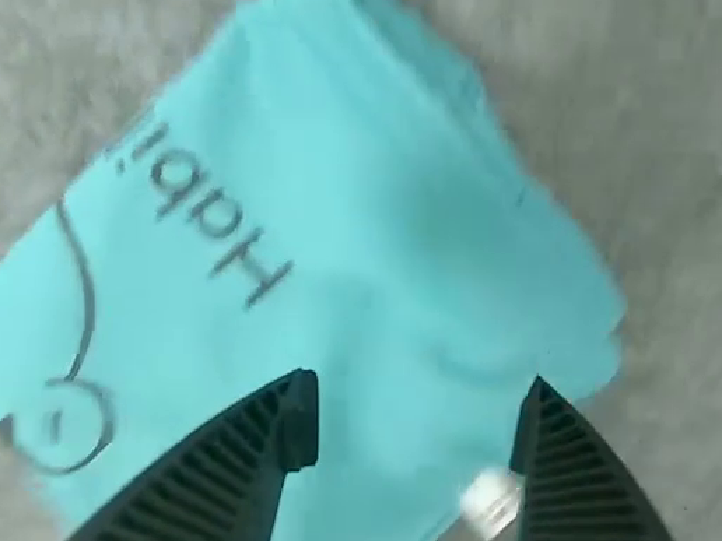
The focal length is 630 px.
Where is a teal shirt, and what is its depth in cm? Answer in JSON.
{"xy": [322, 231], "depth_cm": 18.8}
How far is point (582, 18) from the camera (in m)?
0.190
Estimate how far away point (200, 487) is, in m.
0.096
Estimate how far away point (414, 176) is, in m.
0.184
